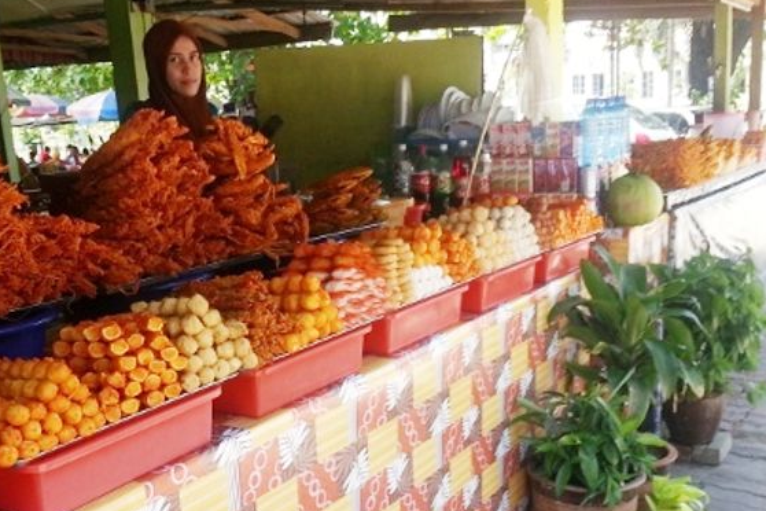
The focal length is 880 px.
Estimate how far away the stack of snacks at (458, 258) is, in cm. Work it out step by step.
Edges: (446, 227), (458, 282)
Physical size ≈ 19.0 cm
Size in pixels = √((458 − 446)² + (282 − 227)²) = 56 px
Distance = focal length × physical size / size in pixels = 880 × 19.0 / 56 = 298.6 cm
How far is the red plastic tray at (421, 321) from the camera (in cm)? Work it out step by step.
Edges: (365, 346), (463, 301)
Physical size ≈ 33.7 cm
Size in pixels = √((463 − 365)² + (346 − 301)²) = 108 px
Distance = focal length × physical size / size in pixels = 880 × 33.7 / 108 = 274.6 cm
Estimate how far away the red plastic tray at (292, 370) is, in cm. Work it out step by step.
Edges: (214, 410), (363, 349)
Physical size ≈ 40.4 cm
Size in pixels = √((363 − 214)² + (410 − 349)²) = 161 px
Distance = focal length × physical size / size in pixels = 880 × 40.4 / 161 = 220.8 cm
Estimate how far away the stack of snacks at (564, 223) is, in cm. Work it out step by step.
Edges: (534, 227), (595, 206)
Physical size ≈ 28.4 cm
Size in pixels = √((595 − 534)² + (227 − 206)²) = 65 px
Distance = focal length × physical size / size in pixels = 880 × 28.4 / 65 = 384.5 cm
